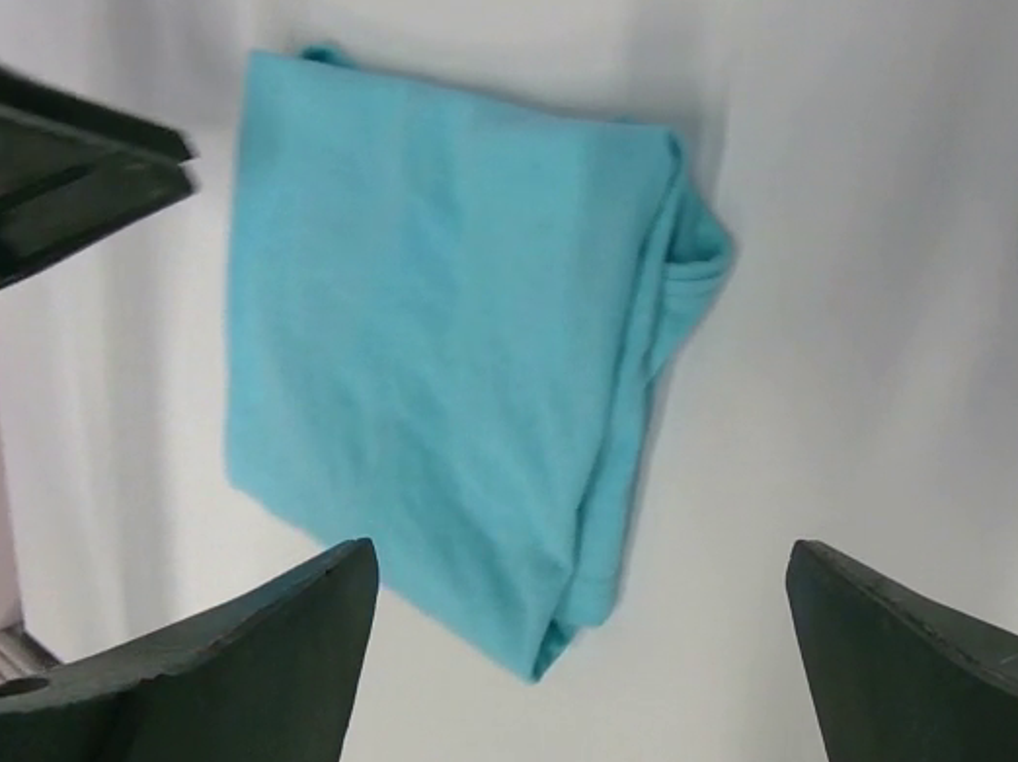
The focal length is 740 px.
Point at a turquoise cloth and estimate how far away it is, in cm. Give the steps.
Pixel: (472, 275)
Edge pixels: (391, 585), (503, 103)
Apparent size = √((503 - 391)² + (585 - 103)²) = 495 px
Physical size ≈ 21.4 cm
Distance = focal length · physical size / apparent size = 740 · 21.4 / 495 = 32.0 cm
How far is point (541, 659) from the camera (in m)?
0.32
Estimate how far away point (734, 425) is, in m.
0.29
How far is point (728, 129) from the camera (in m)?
0.26
